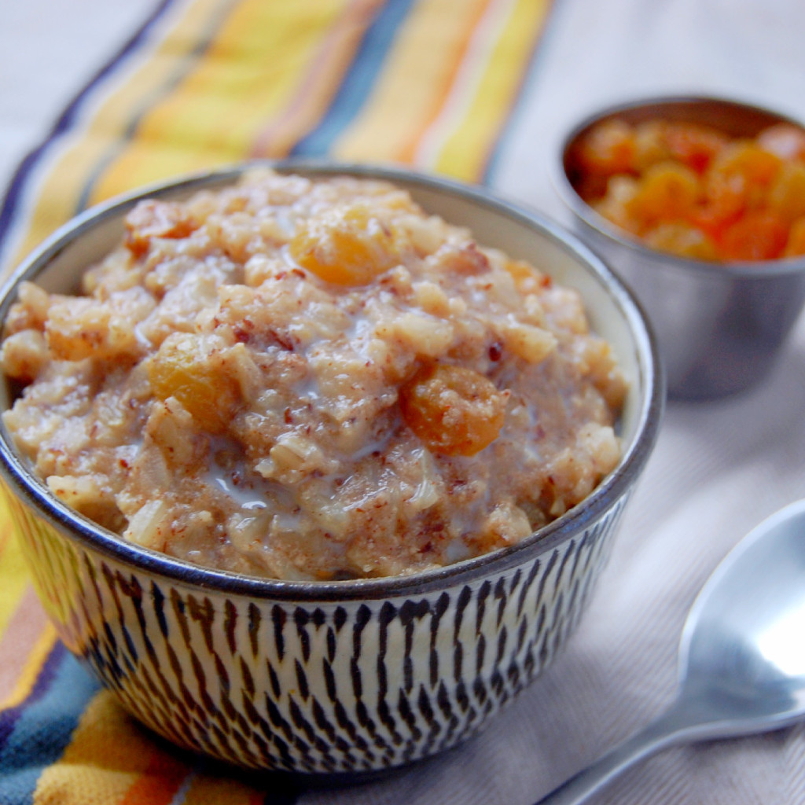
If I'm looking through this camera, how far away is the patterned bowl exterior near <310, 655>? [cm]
23.2 cm
